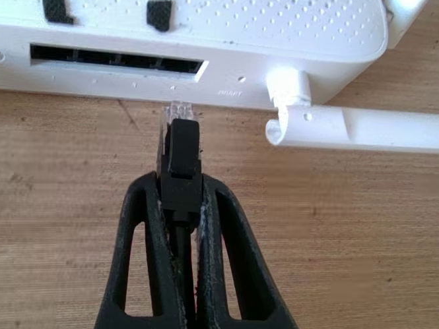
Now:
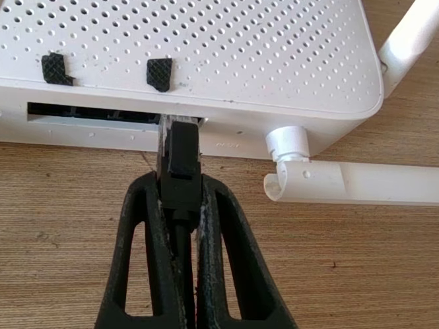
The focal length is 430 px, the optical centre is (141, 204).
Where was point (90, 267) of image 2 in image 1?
[63, 207]
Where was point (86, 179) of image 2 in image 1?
[62, 123]
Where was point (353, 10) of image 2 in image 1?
out of view
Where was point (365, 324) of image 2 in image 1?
[344, 269]
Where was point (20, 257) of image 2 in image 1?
out of view
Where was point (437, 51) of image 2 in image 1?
[431, 2]
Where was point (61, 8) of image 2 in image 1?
out of view
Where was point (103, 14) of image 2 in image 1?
out of view
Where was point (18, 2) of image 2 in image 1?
out of view
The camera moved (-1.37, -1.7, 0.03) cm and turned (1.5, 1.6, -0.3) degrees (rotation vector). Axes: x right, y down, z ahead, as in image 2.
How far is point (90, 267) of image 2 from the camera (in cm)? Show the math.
In image 1: (63, 207)
Lens distortion: small
With the camera's turn undone = (63, 207) rotated by (-1.5, -1.6, 0.3) degrees = (50, 218)
Shift in y = 218 - 267 = -49 px
Pixels from centre = 218 - 204 = 14 px
Depth = (focal length * move down - pixels from centre * move ahead) / shift = (430 * (-1.7) - 14 * 0.03) / (-49) = (-731 - 0.42) / (-49) = -731.42 / (-49) = 14.9 cm
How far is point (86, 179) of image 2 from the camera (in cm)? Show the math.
In image 1: (62, 123)
Lens distortion: small
With the camera's turn undone = (62, 123) rotated by (-1.5, -1.6, 0.3) degrees = (50, 134)
Shift in y = 134 - 179 = -45 px
Pixels from centre = 134 - 204 = -70 px
Depth = (focal length * move down - pixels from centre * move ahead) / shift = (430 * (-1.7) - (-70) * 0.03) / (-45) = (-731 - (-2.1)) / (-45) = -728.9 / (-45) = 16.2 cm
